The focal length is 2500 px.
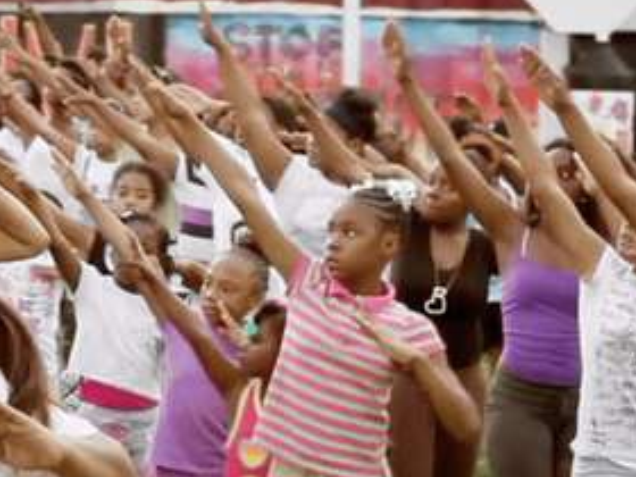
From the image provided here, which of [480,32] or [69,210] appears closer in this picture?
[69,210]

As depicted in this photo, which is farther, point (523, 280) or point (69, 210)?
point (69, 210)

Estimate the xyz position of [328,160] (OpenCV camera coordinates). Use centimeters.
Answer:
(4, -31, 984)

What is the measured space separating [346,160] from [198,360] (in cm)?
134

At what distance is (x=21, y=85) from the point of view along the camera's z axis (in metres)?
13.5

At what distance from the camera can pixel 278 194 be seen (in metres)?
9.74

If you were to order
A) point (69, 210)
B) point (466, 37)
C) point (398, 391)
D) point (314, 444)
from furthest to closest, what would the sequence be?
point (466, 37)
point (69, 210)
point (398, 391)
point (314, 444)

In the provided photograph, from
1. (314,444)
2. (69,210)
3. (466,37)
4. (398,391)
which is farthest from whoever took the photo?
(466,37)

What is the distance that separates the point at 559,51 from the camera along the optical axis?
34120 mm

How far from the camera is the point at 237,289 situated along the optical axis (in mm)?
8890

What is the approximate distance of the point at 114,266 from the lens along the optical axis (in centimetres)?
889

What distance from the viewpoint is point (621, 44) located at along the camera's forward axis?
1363 inches

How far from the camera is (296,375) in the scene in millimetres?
7978

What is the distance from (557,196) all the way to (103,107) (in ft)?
9.10

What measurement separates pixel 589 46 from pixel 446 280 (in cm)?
2477

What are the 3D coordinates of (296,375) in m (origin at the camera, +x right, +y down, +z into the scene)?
(-0.07, 0.44, 7.98)

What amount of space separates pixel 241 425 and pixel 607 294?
1.32m

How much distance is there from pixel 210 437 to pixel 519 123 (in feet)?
5.58

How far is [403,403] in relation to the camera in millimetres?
9657

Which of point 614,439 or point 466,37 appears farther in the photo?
point 466,37

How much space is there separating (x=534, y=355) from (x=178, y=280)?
1661mm

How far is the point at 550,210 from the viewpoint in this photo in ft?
27.1

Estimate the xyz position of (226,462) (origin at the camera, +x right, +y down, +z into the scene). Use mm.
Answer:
(-329, 801, 8956)
